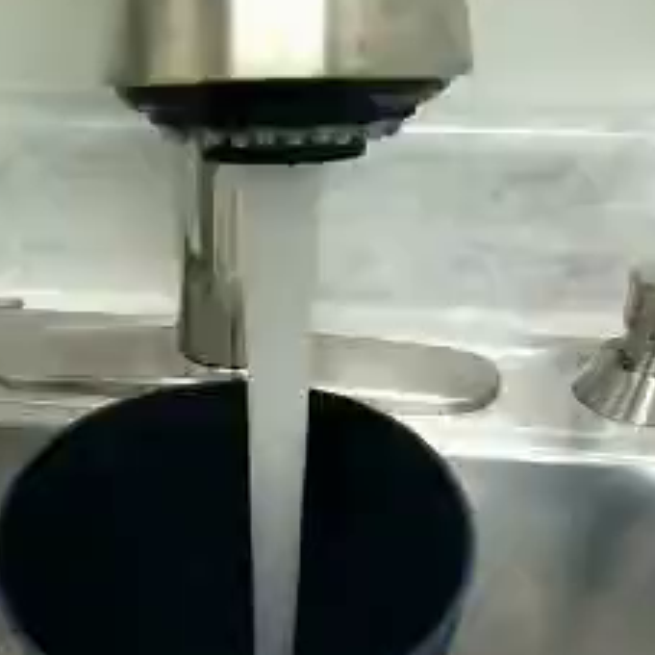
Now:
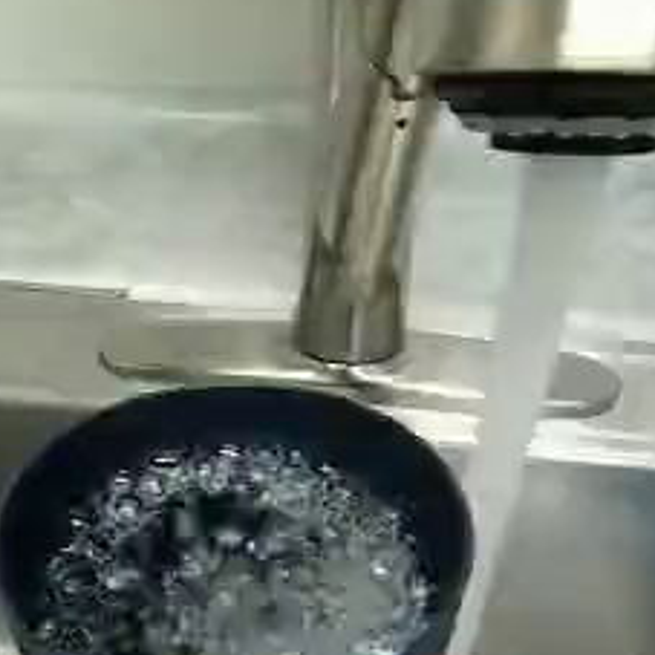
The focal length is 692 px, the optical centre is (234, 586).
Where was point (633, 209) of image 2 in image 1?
[505, 206]
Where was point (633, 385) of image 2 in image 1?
[513, 378]
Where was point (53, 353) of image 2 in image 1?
out of view
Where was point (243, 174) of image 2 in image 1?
[128, 180]
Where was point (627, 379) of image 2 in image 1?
[506, 373]
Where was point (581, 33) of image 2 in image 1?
[245, 42]
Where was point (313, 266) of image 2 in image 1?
[187, 273]
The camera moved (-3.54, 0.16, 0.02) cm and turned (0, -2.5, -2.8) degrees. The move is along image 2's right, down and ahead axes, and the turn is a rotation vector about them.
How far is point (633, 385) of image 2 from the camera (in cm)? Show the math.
Match in image 1: (513, 378)
Lens distortion: small
With the camera's turn undone = (513, 378) rotated by (0, 2.5, 2.8) degrees = (559, 389)
Disparity in x = 559 - 633 = -74 px
Pixels from centre = 559 - 234 = 325 px
Depth = (focal length × move right - pixels from centre × move ahead) / disparity = (692 × (-3.54) - 325 × 0.02) / (-74) = (-2449.68 - 6.5) / (-74) = -2456.18 / (-74) = 33.2 cm
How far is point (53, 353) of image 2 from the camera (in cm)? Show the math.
Match in image 1: out of view, so can't triangulate
Depth by eye ≈ 37.5 cm
